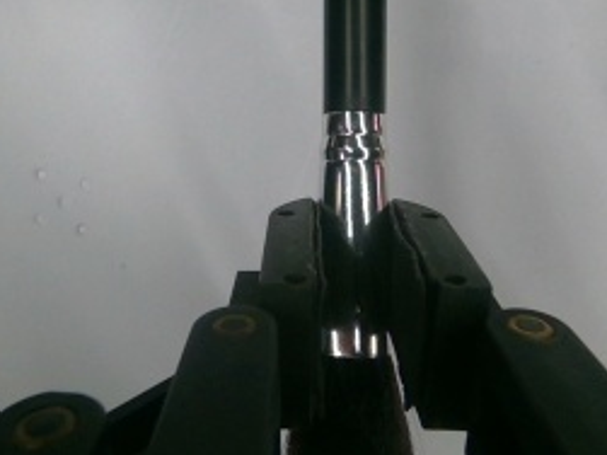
Guess how far the surface at (535, 119) is from the lens. Answer in cm. A rough figure will do. 18
i need the depth for the surface at (359, 262)
Answer in cm. A rough figure will do. 9
quick check: the surface at (395, 226) or the surface at (122, 180) closer to cam? surface at (395, 226)
Can you see whether the surface at (453, 361) or the surface at (533, 8) is farther from the camera? surface at (533, 8)
In the actual world, the surface at (533, 8) is how far from the surface at (395, 226)? Answer in cm. A rough figure will do. 12
How far away does the surface at (274, 204) sit from the point where this was shot? Answer in cm. A rough figure will do. 18
I want to know how far the surface at (453, 361) is from the surface at (122, 180). Answer in cm. A rough figure will do. 13
